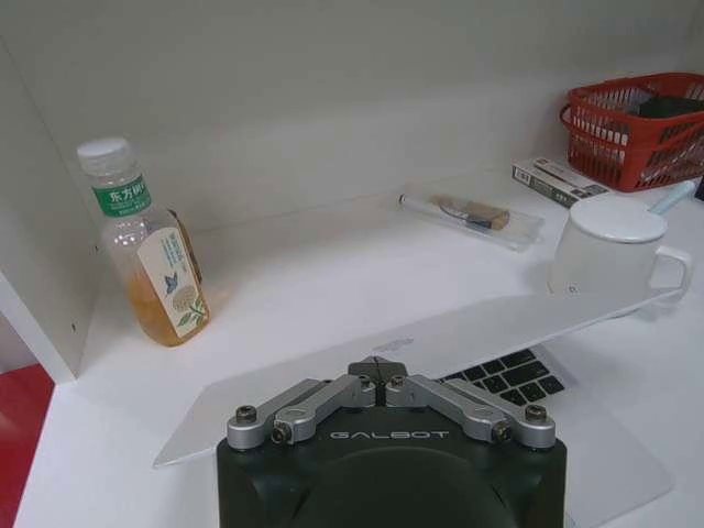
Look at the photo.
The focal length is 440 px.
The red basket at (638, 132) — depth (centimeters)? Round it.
57cm.

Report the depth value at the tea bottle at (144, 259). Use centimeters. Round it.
38cm.

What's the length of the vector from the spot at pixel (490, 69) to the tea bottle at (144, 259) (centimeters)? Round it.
54cm.

